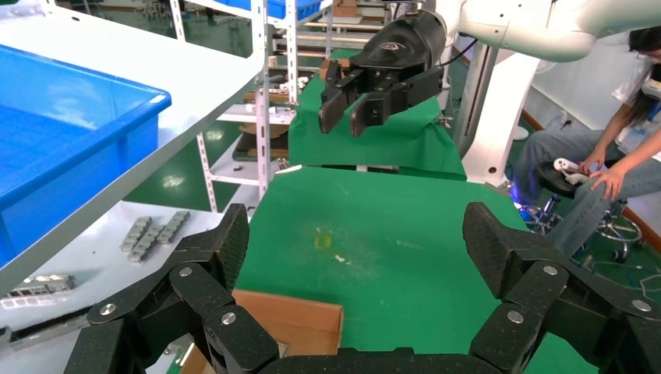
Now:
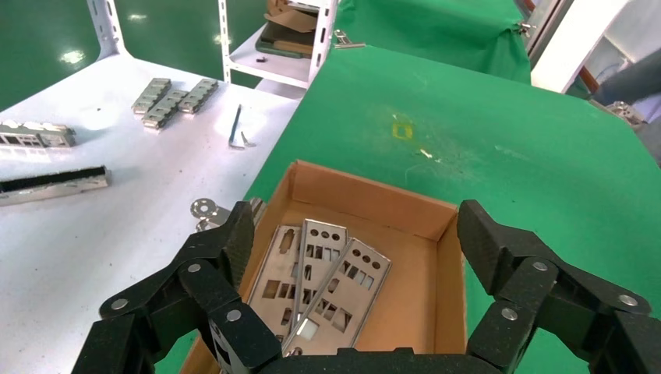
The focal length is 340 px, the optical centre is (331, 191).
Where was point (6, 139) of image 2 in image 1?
[21, 292]
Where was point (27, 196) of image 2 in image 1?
[36, 339]
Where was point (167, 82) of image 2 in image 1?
[149, 220]
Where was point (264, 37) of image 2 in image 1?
[239, 147]
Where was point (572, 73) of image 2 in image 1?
[508, 139]
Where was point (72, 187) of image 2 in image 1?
[71, 325]
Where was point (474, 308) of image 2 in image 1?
out of view
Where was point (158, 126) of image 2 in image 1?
[141, 260]
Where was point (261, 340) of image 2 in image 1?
on the gripper
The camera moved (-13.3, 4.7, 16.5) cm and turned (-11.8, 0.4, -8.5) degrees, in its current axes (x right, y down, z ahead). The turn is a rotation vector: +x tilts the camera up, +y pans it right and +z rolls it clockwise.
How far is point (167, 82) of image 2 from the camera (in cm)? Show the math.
Match in image 1: (149, 220)
Lens distortion: small
With the camera's turn undone = (149, 220) rotated by (11.8, -0.4, 8.5) degrees = (147, 122)
Parallax in y = 122 − 82 = 40 px
Pixels from centre = 122 − 191 = -69 px
Depth = (focal length × move down − pixels from centre × move ahead) ÷ parallax = (340 × 4.7 − (-69) × 16.5) ÷ 40 = (1598 − (-1138.5)) ÷ 40 = 2736.5 ÷ 40 = 68.4 cm
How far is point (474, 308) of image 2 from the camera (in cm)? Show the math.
Match in image 1: out of view, so can't triangulate
Depth by eye ≈ 32.6 cm
